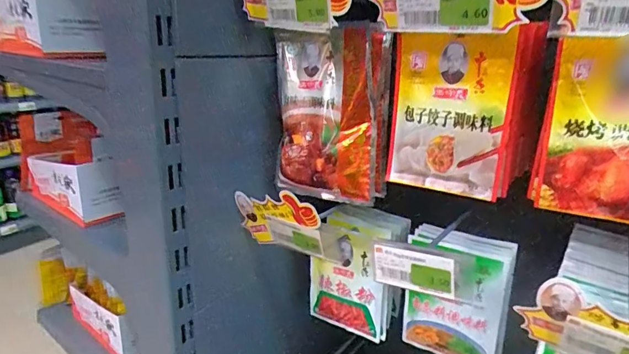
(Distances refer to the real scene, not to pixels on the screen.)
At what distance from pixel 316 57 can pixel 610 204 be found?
0.330m

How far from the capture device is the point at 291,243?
1.694 ft

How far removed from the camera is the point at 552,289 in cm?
33.6

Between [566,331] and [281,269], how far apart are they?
0.525 m

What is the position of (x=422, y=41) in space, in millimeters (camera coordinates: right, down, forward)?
(108, -134, 428)

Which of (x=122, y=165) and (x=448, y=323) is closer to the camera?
(x=448, y=323)

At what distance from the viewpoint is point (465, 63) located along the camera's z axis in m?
0.413

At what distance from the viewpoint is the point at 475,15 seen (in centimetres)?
33.0

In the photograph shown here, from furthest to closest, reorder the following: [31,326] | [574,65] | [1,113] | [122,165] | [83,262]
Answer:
1. [1,113]
2. [31,326]
3. [83,262]
4. [122,165]
5. [574,65]

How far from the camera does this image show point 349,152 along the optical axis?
19.36 inches

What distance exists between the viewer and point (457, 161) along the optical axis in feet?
1.433

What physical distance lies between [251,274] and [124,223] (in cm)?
24.0

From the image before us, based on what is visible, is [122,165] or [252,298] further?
[252,298]

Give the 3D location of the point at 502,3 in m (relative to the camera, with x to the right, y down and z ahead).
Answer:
(0.137, -0.127, 0.314)

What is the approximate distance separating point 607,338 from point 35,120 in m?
0.851

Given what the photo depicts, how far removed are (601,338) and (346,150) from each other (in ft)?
0.949

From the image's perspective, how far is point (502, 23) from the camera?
12.69 inches

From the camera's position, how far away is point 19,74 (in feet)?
2.072

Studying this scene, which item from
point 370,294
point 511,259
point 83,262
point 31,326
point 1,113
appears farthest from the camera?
point 1,113

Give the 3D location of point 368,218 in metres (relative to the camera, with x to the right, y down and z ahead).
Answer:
(0.074, 0.057, 0.591)

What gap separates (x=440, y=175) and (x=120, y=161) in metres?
0.459

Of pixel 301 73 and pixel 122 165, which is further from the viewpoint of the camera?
pixel 122 165

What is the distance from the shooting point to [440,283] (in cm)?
40.3
